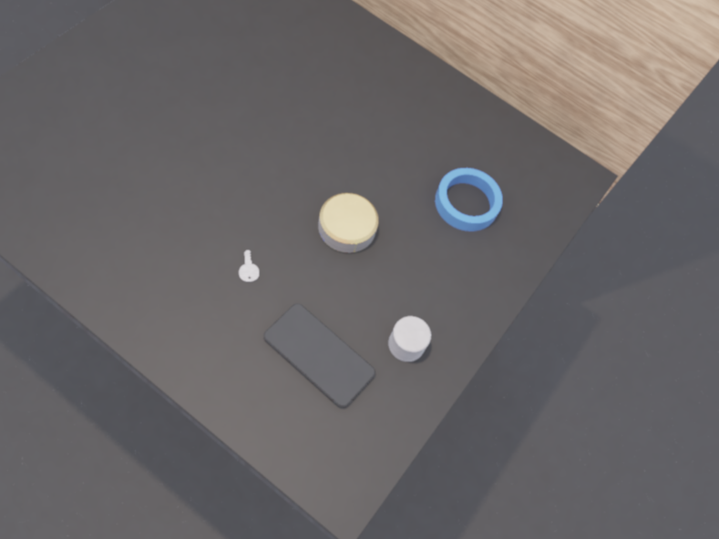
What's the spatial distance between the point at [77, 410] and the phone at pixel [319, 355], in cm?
107.9 cm

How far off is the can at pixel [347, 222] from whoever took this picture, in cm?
99.5 cm

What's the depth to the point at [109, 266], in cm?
95.4 cm

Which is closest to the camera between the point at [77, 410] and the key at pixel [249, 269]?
the key at pixel [249, 269]

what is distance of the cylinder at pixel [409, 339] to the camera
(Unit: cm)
92.0 cm

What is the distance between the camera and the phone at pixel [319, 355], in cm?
92.8 cm

